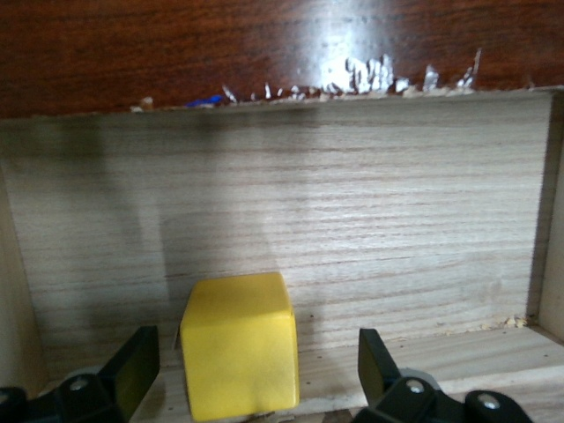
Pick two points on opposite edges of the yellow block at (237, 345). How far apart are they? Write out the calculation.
Physical span ≈ 4.8 cm
Opposite edges: (183, 353), (296, 338)
Span in pixels = √((296 − 183)² + (353 − 338)²) = 114 px
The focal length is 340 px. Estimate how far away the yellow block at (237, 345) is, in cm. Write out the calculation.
Depth = focal length × physical span ÷ span in pixels = 340 × 4.8 ÷ 114 = 14.3 cm
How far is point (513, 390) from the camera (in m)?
0.18
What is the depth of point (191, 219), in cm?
18.2
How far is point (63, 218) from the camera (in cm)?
17.4
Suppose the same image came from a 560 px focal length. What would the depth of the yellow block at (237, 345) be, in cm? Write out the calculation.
Depth = focal length × physical span ÷ span in pixels = 560 × 4.8 ÷ 114 = 23.6 cm
